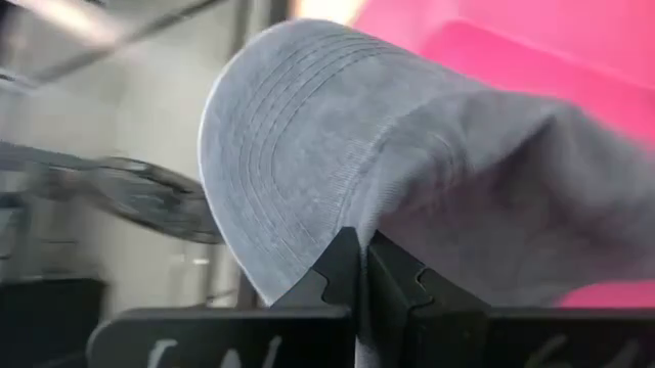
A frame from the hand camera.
How much distance separates the camera from the crown at pixel 491,194, in cm? Leave out the unit.
13.7

distance from camera to the spot at 170,158, in cm? Leave out the unit.
182.1

How far away does the spot at 254,148 sit from the point where this was shot, in cm? Leave out the unit.
13.2

Estimate the camera's range to the spot at 291,135. (in cm) Leave out the unit.
12.7

